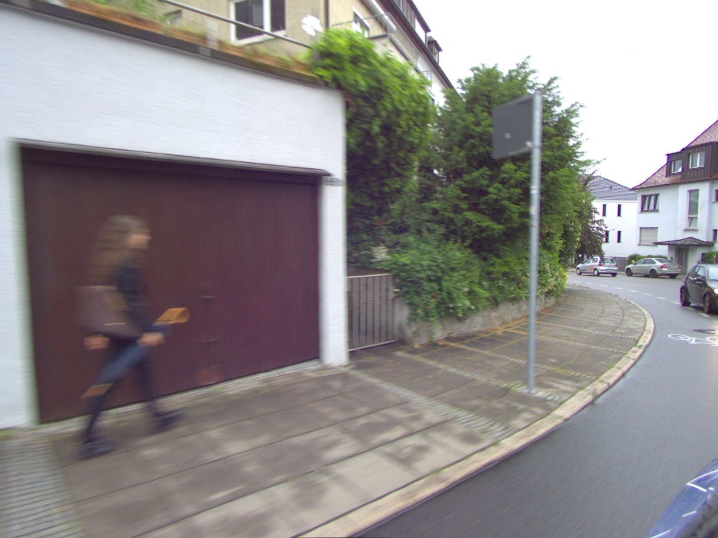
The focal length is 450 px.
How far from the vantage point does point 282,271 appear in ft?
16.7

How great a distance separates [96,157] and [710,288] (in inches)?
653

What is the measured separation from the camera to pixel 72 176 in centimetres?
366

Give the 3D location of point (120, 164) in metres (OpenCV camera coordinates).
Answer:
(-2.10, -0.89, 3.85)

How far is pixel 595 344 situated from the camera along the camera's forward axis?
777 centimetres

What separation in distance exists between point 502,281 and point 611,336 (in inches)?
88.6

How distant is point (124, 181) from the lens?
3.92 metres

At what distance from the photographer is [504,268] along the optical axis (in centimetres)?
848

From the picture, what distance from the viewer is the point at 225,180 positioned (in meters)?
4.56

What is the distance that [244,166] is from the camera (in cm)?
440

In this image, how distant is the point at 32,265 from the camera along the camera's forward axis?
347cm

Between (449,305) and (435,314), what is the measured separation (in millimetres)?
325

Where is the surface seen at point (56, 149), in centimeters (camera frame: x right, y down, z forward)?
(-232, -89, 333)

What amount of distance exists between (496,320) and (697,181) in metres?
38.1

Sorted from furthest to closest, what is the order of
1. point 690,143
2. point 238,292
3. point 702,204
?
point 690,143, point 702,204, point 238,292

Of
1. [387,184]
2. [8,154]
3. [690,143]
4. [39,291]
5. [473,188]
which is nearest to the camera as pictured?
[8,154]

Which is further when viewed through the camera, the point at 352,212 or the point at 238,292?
the point at 352,212

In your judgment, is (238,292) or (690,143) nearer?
(238,292)

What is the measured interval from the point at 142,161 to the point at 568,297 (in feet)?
50.2

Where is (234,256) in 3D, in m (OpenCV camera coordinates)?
(-1.32, -0.13, 4.66)

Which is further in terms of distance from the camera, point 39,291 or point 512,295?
point 512,295

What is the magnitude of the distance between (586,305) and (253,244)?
38.7ft

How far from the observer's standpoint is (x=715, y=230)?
3579 cm
